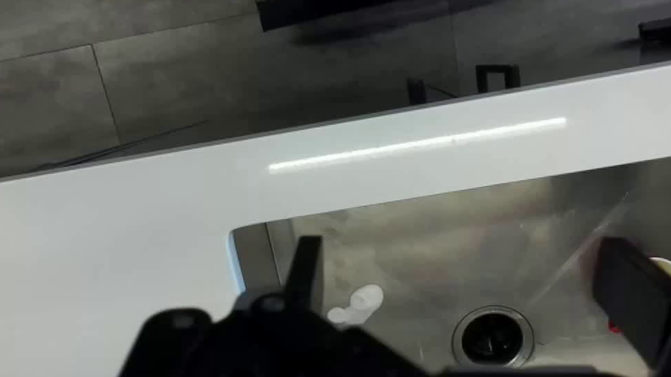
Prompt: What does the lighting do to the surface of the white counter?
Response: It leaves a long, bright streak of reflected light on the counter.

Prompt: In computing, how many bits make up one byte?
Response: Eight bits

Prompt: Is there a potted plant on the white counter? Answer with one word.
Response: No

Prompt: How far is the sink near (x=400, y=238) from where the picture was taken?
Response: 0.685 m

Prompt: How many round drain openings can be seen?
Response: There is one round drain opening.

Prompt: Which is at less depth: the point at (x=665, y=133) or the point at (x=440, y=61)?
Response: the point at (x=665, y=133)

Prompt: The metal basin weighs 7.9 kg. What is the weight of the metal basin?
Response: The metal basin weighs 7.9 kg.

